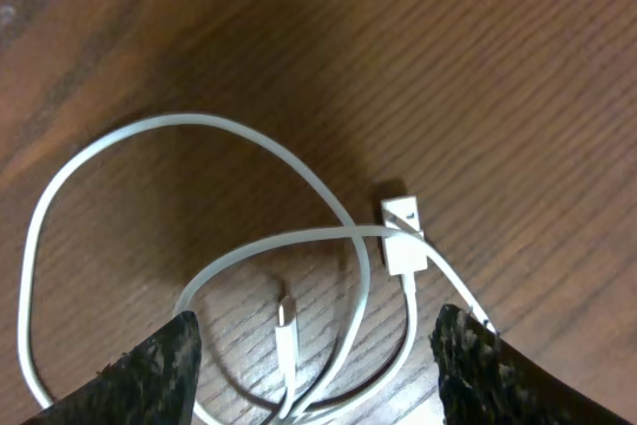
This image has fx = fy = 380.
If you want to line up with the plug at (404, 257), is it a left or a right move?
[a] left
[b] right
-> b
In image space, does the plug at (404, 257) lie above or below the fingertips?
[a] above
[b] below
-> a
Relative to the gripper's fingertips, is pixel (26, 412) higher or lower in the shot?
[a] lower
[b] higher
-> a
